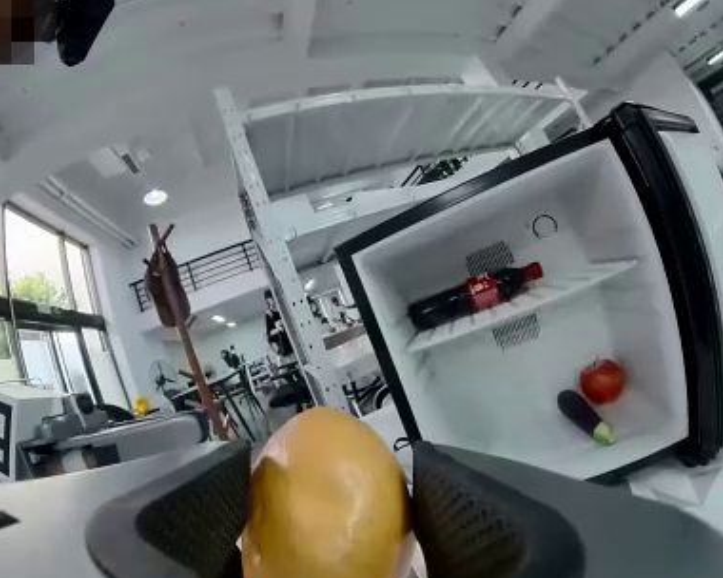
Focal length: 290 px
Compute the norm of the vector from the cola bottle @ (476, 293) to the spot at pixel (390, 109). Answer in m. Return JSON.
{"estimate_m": 0.88}

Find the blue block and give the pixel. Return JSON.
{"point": null}

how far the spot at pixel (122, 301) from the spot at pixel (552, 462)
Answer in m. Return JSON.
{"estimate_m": 7.43}

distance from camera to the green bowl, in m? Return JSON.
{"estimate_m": null}

